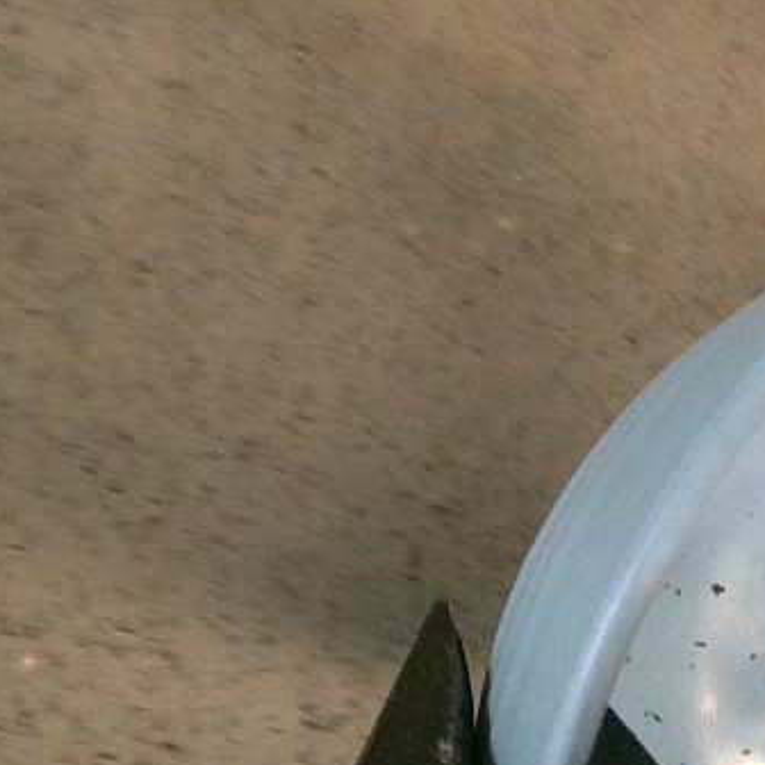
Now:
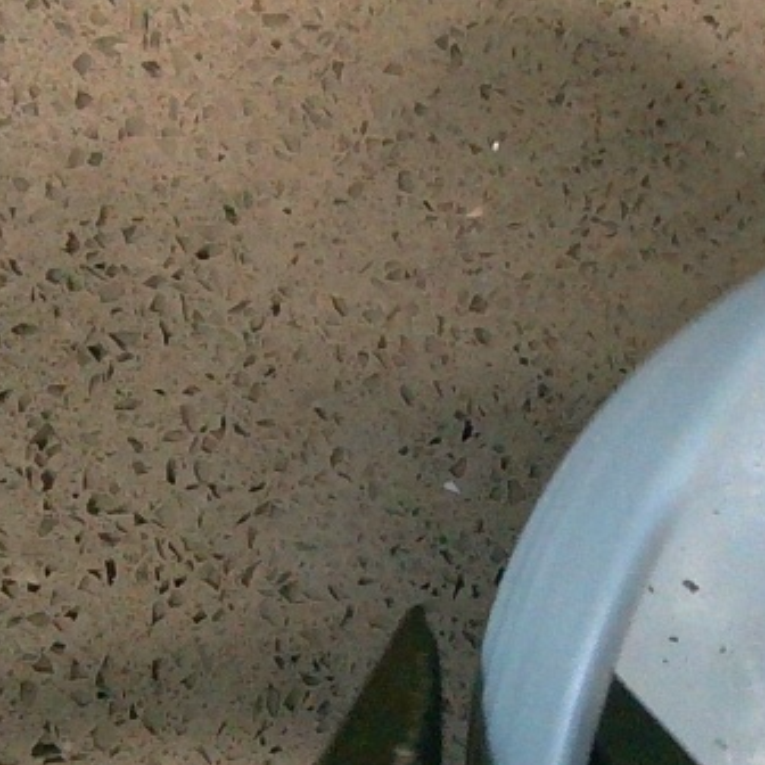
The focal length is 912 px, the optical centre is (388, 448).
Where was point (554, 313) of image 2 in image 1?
hidden
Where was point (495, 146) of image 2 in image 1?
hidden
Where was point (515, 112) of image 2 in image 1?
hidden
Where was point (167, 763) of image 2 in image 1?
out of view
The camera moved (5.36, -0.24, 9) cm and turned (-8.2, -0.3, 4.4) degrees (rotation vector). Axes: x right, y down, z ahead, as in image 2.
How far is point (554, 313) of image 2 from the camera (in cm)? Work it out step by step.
Match in image 1: hidden, so can't triangulate
Depth by eye: about 14.5 cm
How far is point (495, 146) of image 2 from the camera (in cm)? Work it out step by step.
Match in image 1: hidden, so can't triangulate
Depth by eye: about 14.5 cm
